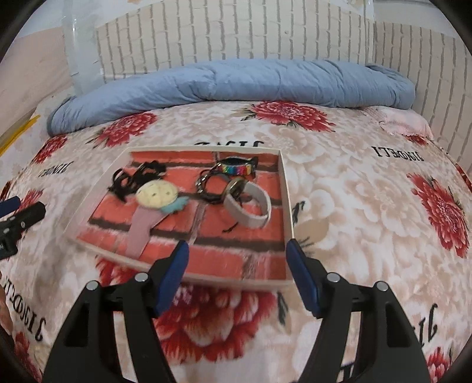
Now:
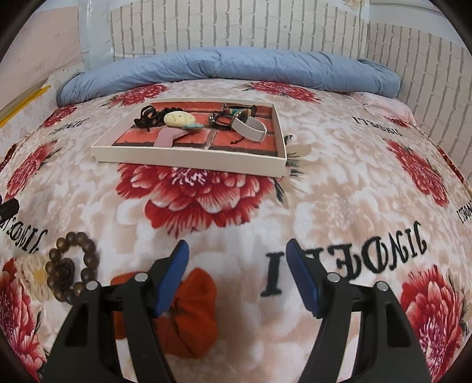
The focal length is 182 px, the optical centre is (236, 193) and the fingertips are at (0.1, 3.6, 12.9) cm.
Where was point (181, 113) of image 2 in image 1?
[156, 188]
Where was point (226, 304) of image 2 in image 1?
out of view
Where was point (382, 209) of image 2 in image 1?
[402, 301]
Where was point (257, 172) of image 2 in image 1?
[256, 290]
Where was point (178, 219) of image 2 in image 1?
[165, 348]
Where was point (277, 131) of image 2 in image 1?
[284, 200]
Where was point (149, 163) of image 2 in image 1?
[125, 265]
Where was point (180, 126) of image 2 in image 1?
[156, 208]
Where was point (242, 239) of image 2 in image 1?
[234, 378]
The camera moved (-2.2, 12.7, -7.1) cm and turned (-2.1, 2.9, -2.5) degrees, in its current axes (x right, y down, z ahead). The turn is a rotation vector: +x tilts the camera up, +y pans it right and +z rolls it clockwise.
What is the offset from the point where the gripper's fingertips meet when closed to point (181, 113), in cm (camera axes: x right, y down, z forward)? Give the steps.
In image 1: (156, 188)
Lens distortion: too large to triangulate
Estimated depth ≈ 30.0 cm
Right of the camera ≈ -10.0 cm
Down from the camera ≈ -14.6 cm
From the fingertips = (right, down, depth) - fingertips = (-10.0, -14.6, 30.0) - (0.1, 3.6, 12.9) = (-10.1, -18.2, 17.1) cm
Between the fingers? no
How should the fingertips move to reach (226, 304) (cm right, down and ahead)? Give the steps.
In image 1: out of view, so can't triangulate
Estimated depth ≈ 13.7 cm
Right of the camera ≈ -0.8 cm
Down from the camera ≈ 9.7 cm
From the fingertips = (right, down, depth) - fingertips = (-0.8, 9.7, 13.7) - (0.1, 3.6, 12.9) = (-0.9, 6.1, 0.8) cm
Between the fingers? no
